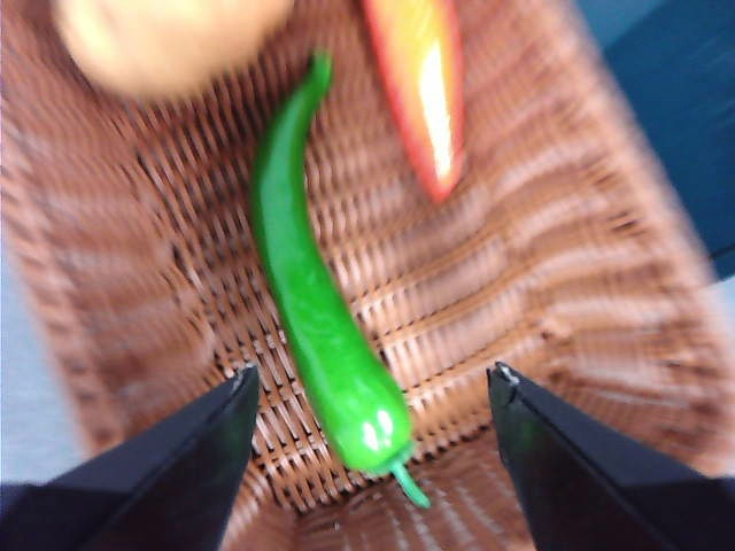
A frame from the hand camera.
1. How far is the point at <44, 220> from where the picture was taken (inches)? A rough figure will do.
6
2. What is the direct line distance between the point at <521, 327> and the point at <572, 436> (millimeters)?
160
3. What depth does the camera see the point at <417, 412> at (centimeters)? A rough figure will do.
22
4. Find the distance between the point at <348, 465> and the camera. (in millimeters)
186
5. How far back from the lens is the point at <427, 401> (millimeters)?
223
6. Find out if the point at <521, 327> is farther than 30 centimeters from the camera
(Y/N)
N
